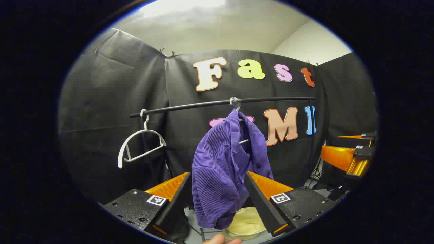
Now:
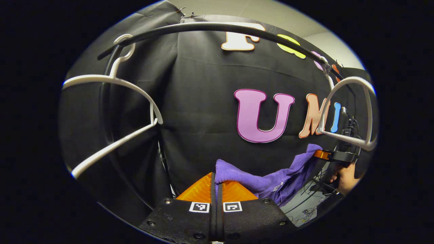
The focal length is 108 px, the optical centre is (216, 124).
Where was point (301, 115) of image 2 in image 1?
[265, 127]
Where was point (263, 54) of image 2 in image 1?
[226, 88]
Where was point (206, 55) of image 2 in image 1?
[187, 97]
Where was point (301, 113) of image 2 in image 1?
[265, 126]
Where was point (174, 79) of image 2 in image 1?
[170, 118]
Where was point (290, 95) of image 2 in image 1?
[249, 116]
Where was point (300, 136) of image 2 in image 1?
[267, 144]
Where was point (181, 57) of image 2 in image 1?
[171, 102]
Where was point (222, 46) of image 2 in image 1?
[196, 89]
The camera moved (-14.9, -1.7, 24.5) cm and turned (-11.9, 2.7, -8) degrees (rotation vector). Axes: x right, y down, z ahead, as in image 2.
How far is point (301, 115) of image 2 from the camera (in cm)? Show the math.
Match in image 1: (265, 127)
Lens distortion: too large to triangulate
Estimated depth ≈ 45.0 cm
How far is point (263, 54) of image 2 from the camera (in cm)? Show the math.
Match in image 1: (226, 88)
Lens distortion: too large to triangulate
Estimated depth ≈ 39.7 cm
